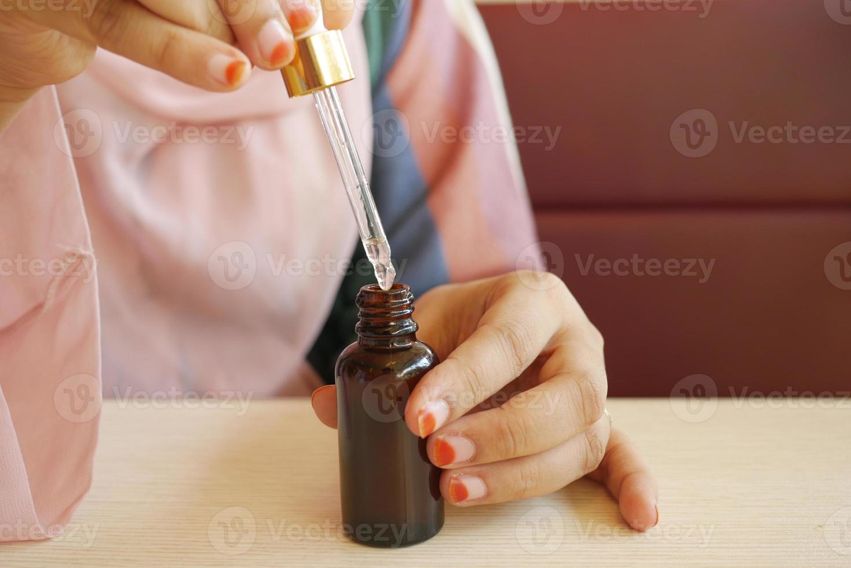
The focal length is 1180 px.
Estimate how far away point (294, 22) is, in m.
0.322
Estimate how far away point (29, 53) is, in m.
0.361
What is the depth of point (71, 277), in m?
0.430
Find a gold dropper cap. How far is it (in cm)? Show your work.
Pixel: (318, 64)
Opposite edges: (287, 88), (344, 43)
Size in the image = √((344 - 287)² + (88 - 43)²) = 73 px
Actual size ≈ 2.0 cm
Distance from the camera = focal length × actual size / size in the image = 1180 × 2.0 / 73 = 32.3 cm
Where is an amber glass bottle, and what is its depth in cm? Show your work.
Pixel: (381, 428)
Opposite edges: (376, 284), (389, 545)
Size in the image = √((389 - 376)² + (545 - 284)²) = 261 px
Actual size ≈ 8.2 cm
Distance from the camera = focal length × actual size / size in the image = 1180 × 8.2 / 261 = 37.1 cm
